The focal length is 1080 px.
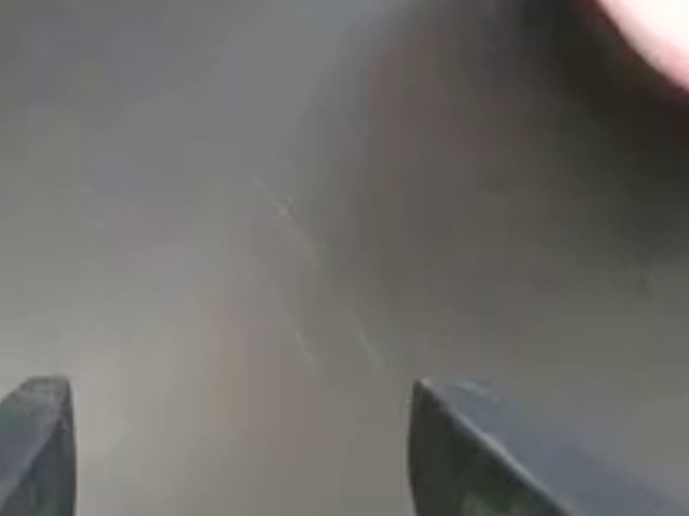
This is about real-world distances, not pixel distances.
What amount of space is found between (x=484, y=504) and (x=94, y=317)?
20.0cm

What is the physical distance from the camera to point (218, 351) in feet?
0.938

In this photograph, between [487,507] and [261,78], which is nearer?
[487,507]

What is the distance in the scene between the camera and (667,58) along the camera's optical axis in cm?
35.9

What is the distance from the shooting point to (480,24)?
0.384 m

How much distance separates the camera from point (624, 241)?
365 millimetres

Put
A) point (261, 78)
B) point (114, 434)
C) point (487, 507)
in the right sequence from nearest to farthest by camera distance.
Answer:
point (487, 507)
point (114, 434)
point (261, 78)

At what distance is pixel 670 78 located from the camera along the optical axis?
0.373 metres

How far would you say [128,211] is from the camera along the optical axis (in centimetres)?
29.3

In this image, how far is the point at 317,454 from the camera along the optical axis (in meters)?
0.286

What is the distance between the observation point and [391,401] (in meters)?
0.302

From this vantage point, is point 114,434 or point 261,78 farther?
point 261,78

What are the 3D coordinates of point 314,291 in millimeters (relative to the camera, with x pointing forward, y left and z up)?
(308, 10, -9)

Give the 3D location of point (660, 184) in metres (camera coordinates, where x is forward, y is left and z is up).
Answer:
(0.383, -0.102, 0.025)

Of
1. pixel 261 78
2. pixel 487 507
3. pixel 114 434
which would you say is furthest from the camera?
pixel 261 78

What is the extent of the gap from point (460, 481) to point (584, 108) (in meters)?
0.307

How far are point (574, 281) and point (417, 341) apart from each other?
61 mm

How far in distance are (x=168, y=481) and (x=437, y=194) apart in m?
0.129

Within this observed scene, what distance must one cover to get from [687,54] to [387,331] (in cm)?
12.8

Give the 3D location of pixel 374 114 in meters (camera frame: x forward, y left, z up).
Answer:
(0.346, -0.008, 0.045)

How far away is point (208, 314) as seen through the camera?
0.290 m

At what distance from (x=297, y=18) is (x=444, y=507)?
0.896 feet
